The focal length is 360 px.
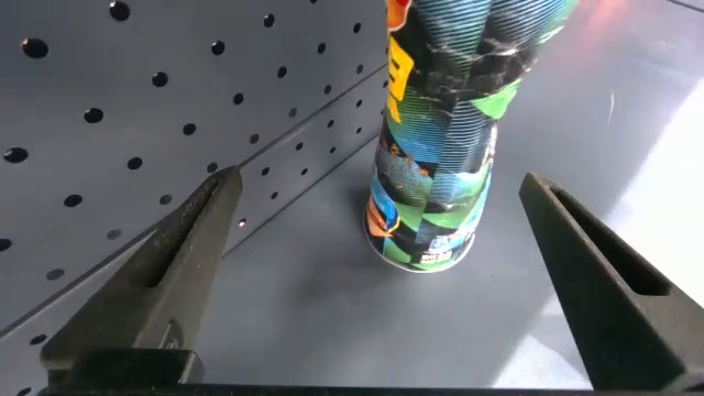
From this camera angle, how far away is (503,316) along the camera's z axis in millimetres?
199

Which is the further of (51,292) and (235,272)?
(235,272)

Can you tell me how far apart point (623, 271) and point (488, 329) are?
0.122 metres

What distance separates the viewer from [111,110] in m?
0.123

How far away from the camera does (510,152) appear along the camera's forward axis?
0.267m

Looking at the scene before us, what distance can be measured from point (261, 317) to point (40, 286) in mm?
98

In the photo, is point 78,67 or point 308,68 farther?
point 308,68

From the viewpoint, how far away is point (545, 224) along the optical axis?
109 mm

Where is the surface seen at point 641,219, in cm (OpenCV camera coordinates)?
(19.4, 1.2, 23.5)

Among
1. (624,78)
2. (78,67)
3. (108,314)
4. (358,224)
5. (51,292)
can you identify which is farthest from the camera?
(624,78)

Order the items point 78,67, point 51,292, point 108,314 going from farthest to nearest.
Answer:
point 51,292, point 78,67, point 108,314

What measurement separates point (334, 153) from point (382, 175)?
0.080 metres

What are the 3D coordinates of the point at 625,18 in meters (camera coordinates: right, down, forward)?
(0.289, -0.193, 0.372)

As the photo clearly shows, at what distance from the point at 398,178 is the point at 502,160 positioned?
14.0cm

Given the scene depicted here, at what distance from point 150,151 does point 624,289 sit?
0.159 meters

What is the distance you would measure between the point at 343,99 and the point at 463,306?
139mm

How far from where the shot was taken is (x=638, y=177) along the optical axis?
25.5 centimetres

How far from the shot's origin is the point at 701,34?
35.6 cm

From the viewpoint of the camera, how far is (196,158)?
0.160m

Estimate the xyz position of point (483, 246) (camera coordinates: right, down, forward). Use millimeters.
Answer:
(83, 28, 223)

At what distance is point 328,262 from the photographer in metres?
0.215

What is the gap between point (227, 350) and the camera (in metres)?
0.186

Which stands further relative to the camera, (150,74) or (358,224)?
(358,224)
